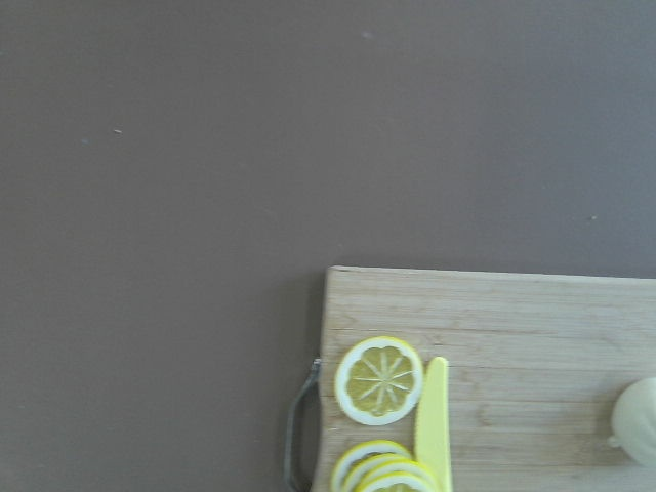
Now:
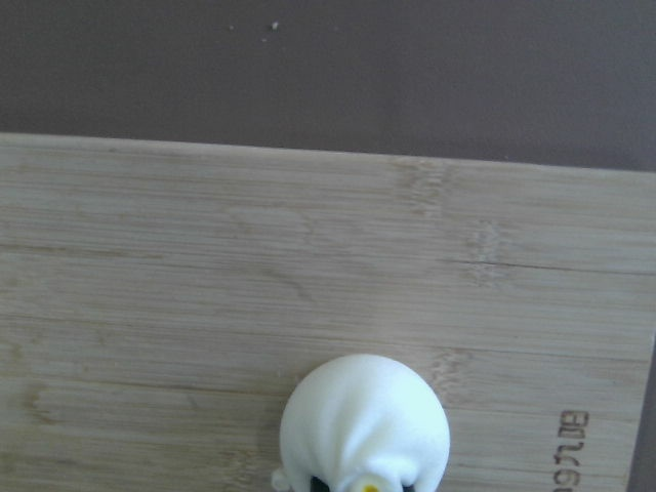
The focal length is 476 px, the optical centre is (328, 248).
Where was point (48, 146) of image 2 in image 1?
[504, 279]
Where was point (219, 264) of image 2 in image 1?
[581, 336]
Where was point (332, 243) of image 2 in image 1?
[633, 324]
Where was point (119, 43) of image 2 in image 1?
[519, 224]
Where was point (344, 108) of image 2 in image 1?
[622, 255]
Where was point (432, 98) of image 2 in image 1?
out of view
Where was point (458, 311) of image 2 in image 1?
out of view
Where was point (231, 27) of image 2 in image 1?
[572, 217]
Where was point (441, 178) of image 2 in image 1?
out of view
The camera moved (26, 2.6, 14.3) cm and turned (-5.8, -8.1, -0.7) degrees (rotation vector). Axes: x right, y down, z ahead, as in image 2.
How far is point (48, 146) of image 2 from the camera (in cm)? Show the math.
In image 1: (504, 279)
Lens distortion: small
With the camera's turn undone = (504, 279) rotated by (5.8, 8.1, 0.7) degrees = (585, 234)
Disparity in x = 585 - 48 = 537 px
Pixels from centre = 585 - 328 = 257 px
Depth = (focal length * move right - pixels from centre * move ahead) / disparity = (476 * 26 - 257 * 14.3) / 537 = (12376 - 3675.1) / 537 = 8700.9 / 537 = 16.2 cm
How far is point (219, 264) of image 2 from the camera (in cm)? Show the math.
In image 1: (581, 336)
Lens distortion: small
With the camera's turn undone = (581, 336) rotated by (5.8, 8.1, 0.7) degrees = (669, 296)
Disparity in x = 669 - 219 = 450 px
Pixels from centre = 669 - 328 = 341 px
Depth = (focal length * move right - pixels from centre * move ahead) / disparity = (476 * 26 - 341 * 14.3) / 450 = (12376 - 4876.3) / 450 = 7499.7 / 450 = 16.7 cm
